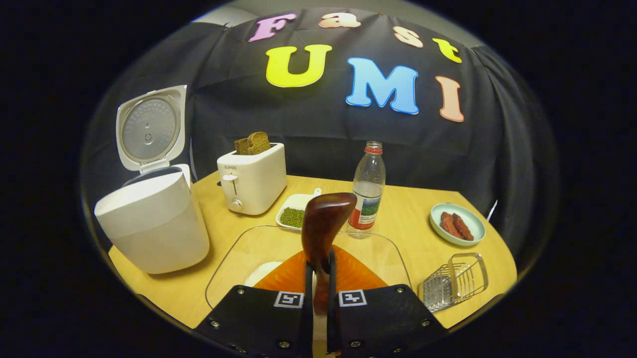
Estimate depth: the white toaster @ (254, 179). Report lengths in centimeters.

Approximately 35.4 cm

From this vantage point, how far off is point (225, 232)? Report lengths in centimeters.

Approximately 32.7 cm

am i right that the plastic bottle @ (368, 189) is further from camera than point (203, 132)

No

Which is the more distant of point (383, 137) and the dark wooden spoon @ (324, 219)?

Point (383, 137)

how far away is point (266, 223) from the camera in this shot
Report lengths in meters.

Approximately 0.374 m

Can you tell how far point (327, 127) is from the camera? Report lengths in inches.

Approximately 27.1 in

